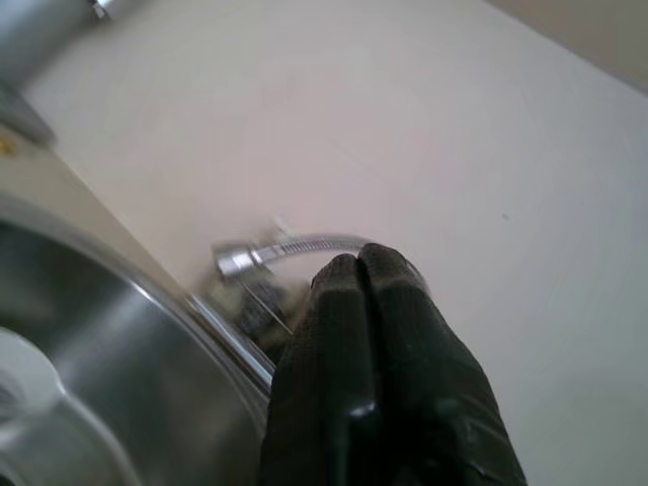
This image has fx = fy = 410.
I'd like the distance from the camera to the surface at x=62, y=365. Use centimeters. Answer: 46.7
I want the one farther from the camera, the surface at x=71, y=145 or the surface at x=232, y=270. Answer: surface at x=71, y=145
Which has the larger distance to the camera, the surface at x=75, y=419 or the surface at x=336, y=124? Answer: surface at x=336, y=124
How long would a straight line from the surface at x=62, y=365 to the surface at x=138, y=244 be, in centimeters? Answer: 23.1
